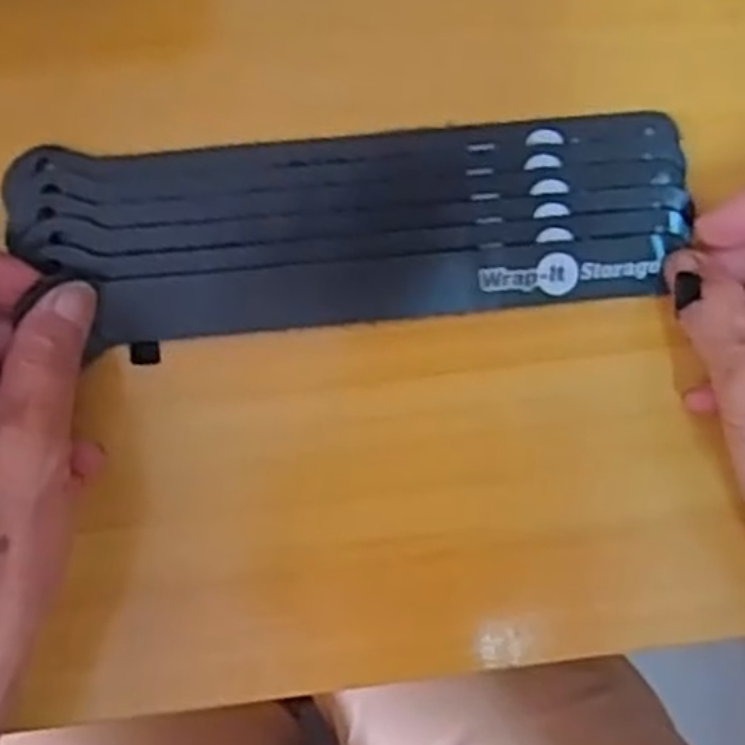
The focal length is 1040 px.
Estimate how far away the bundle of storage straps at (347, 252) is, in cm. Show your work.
Edges: (6, 248), (693, 204)
Physical span ≈ 20.8 cm
Span in pixels = √((693 − 6)² + (248 − 204)²) = 688 px
Depth = focal length × physical span ÷ span in pixels = 1040 × 20.8 ÷ 688 = 31.4 cm
